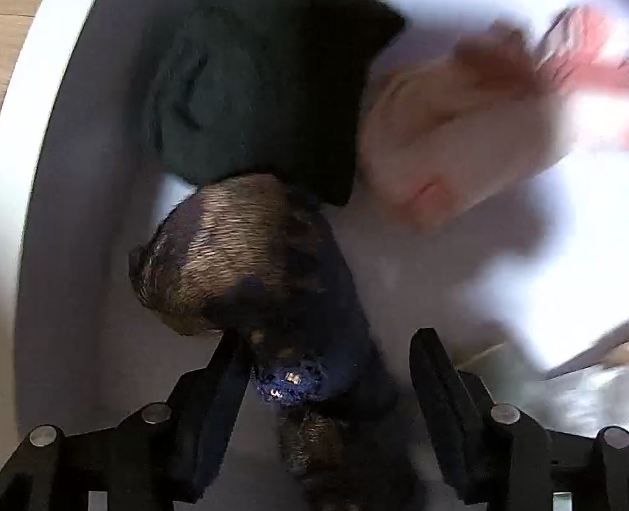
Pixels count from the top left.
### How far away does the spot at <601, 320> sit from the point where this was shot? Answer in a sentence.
The distance from the camera to the spot at <601, 320> is 15.7 centimetres.

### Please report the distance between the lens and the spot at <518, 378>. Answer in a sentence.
The spot at <518, 378> is at a depth of 16.2 centimetres.

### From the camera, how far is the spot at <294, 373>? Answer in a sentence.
The range from the camera to the spot at <294, 373> is 10.7 centimetres.

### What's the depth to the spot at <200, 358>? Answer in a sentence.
The distance from the camera to the spot at <200, 358> is 15.0 centimetres.

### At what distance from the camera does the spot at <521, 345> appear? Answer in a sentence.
Relative to the camera, the spot at <521, 345> sits at a depth of 15.7 centimetres.

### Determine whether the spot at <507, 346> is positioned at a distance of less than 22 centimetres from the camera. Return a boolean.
true

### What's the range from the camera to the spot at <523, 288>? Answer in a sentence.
The spot at <523, 288> appears at a camera distance of 14.9 centimetres.

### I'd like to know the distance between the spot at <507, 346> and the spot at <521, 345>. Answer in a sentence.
The distance separating the spot at <507, 346> and the spot at <521, 345> is roughly 0.7 centimetres.

